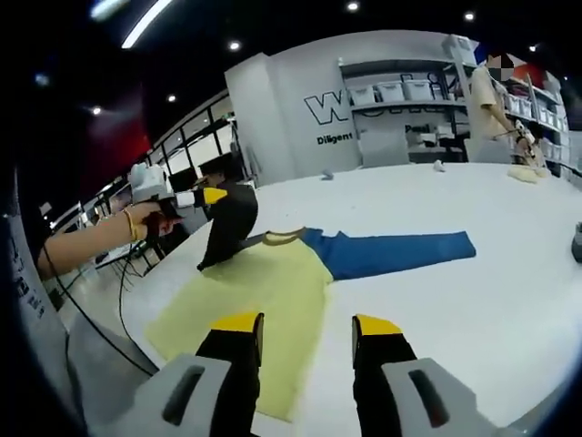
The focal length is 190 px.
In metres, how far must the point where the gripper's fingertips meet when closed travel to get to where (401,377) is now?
0.086

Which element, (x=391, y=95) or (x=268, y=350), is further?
(x=391, y=95)

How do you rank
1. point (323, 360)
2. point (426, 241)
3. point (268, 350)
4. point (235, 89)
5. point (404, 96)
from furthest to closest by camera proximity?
point (235, 89), point (404, 96), point (426, 241), point (268, 350), point (323, 360)

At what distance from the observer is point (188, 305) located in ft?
1.147

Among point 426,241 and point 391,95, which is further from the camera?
point 391,95

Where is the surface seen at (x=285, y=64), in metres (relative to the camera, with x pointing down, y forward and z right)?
(-2.473, 2.116, -0.264)

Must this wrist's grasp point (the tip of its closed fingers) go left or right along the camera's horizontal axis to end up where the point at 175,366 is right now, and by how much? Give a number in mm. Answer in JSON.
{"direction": "left", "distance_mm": 59}

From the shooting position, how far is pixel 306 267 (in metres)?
0.383

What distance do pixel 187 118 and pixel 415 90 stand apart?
450.1cm

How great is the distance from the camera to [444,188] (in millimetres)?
560

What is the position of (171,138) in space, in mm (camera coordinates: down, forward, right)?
(-2279, 3692, -3362)

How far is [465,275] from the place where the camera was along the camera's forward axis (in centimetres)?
23.4

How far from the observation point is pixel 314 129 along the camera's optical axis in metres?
2.565

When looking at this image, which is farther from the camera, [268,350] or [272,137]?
[272,137]

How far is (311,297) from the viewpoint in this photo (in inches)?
12.15

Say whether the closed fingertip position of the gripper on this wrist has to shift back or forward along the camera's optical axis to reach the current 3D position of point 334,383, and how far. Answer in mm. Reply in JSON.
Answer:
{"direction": "forward", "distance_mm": 40}

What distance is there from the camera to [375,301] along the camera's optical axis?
0.871ft

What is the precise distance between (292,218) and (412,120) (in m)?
2.562

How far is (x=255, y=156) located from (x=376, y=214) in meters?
2.593

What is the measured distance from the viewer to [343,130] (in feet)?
8.076

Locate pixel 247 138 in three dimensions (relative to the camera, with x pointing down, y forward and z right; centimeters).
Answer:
(-133.9, 259.7, -82.5)

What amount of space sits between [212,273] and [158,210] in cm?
22.1

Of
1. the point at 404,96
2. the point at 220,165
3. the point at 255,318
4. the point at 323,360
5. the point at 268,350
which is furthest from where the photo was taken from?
the point at 220,165

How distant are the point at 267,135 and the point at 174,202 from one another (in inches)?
100.68

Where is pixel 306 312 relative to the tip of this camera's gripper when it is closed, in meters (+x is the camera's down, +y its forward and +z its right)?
(0.078, 0.154, -0.004)

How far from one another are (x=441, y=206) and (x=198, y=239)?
87.9cm

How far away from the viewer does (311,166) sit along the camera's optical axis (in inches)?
111.50
